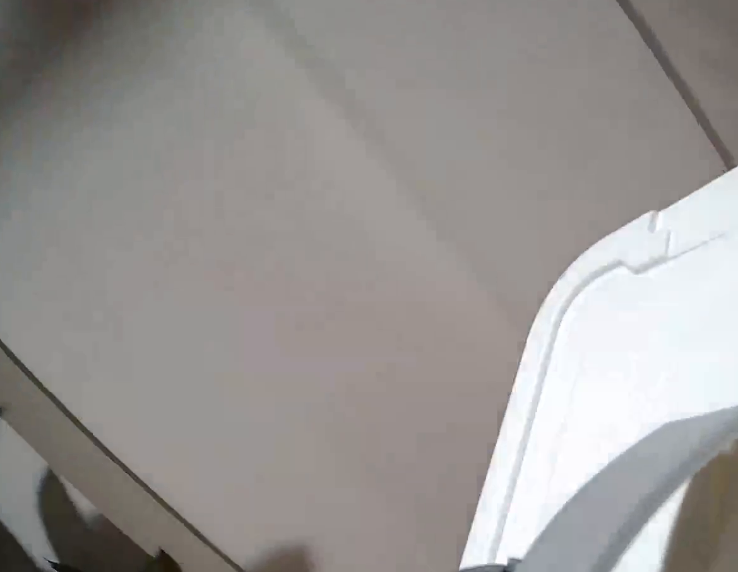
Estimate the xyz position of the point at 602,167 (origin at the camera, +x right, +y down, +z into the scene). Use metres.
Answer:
(0.420, -0.232, 1.116)

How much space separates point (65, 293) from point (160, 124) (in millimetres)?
366

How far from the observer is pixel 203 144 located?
4.180ft

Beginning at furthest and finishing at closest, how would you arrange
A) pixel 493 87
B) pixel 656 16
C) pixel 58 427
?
pixel 656 16 → pixel 58 427 → pixel 493 87

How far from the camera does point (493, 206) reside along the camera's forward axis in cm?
111.0

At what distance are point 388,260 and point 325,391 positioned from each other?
295 mm

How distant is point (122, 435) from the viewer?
1281 millimetres

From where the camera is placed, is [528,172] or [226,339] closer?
[528,172]

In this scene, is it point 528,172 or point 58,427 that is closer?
point 528,172

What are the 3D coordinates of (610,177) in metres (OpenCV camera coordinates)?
(0.436, -0.216, 1.116)

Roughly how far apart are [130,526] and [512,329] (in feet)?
2.709

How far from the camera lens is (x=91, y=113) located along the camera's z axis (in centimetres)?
127.0

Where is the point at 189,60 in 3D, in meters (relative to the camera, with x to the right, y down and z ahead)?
(-0.345, -0.430, 1.272)

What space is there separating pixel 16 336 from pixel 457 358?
872 millimetres

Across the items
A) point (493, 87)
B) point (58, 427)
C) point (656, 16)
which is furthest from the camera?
point (656, 16)

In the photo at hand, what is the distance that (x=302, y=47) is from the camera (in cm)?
116.9

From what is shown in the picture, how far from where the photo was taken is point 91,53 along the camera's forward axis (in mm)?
1269

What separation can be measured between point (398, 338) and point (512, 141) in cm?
44.9

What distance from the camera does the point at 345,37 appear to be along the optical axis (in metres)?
1.095

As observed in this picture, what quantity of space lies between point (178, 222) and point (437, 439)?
0.666m

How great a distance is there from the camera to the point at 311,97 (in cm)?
127.5

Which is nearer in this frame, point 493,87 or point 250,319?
point 493,87

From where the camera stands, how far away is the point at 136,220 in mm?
1274
